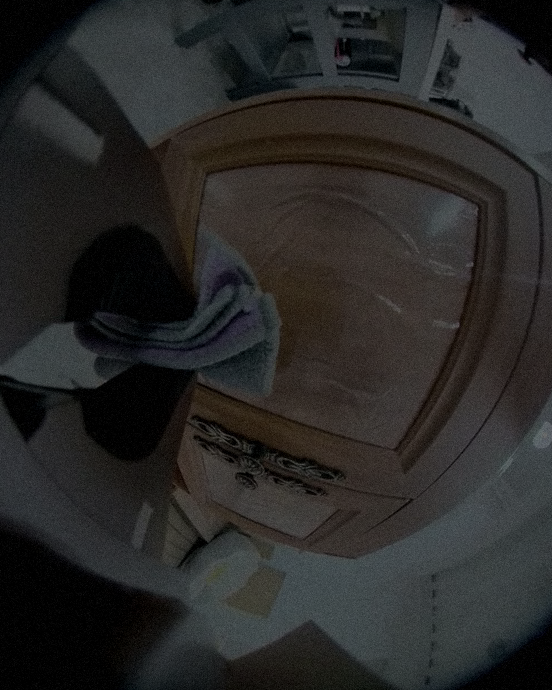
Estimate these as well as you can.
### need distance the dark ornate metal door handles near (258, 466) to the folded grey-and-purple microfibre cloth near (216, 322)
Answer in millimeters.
109

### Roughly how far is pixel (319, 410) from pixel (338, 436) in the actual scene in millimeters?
26

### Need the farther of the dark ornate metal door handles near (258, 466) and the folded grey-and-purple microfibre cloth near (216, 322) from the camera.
dark ornate metal door handles

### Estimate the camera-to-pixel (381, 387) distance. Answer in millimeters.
93

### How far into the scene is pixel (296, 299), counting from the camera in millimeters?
97

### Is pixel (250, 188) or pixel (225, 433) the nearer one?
pixel (250, 188)

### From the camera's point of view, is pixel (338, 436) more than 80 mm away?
yes

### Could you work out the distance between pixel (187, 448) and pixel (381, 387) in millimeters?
233

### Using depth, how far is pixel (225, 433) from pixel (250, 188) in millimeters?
188

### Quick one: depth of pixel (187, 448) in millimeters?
189

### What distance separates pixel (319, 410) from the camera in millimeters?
112

